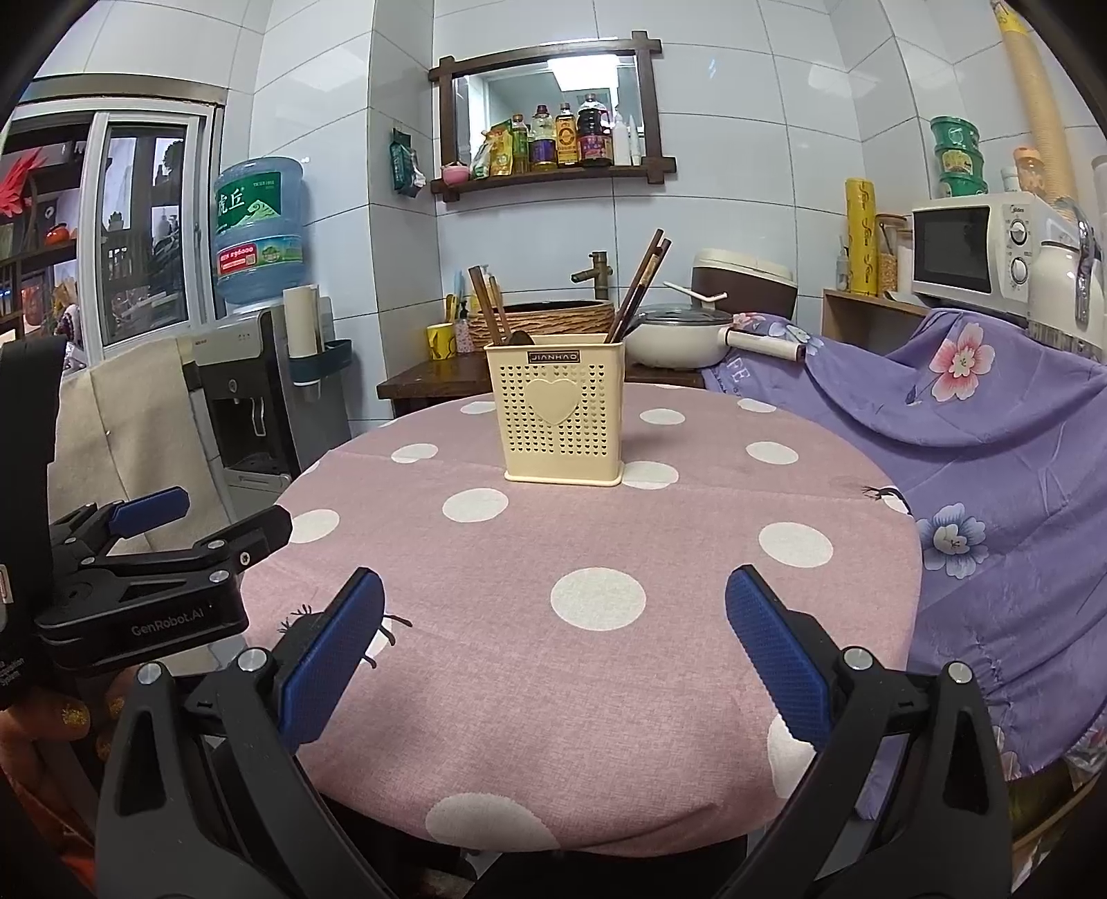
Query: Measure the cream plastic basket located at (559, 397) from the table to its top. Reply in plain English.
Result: The cream plastic basket located at (559, 397) stands 15.2 centimetres high.
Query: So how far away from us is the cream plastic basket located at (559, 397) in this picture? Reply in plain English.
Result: The camera sees the cream plastic basket located at (559, 397) at a depth of 43.3 centimetres.
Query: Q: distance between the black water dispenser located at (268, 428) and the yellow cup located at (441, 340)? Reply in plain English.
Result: distance from the black water dispenser located at (268, 428) to the yellow cup located at (441, 340) is roughly 58.3 centimetres
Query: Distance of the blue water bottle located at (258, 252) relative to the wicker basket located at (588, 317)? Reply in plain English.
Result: Going straight from the wicker basket located at (588, 317) to the blue water bottle located at (258, 252) covers 84.3 centimetres.
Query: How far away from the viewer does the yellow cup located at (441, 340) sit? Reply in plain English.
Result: The yellow cup located at (441, 340) lies at roughly 124.5 centimetres from the camera.
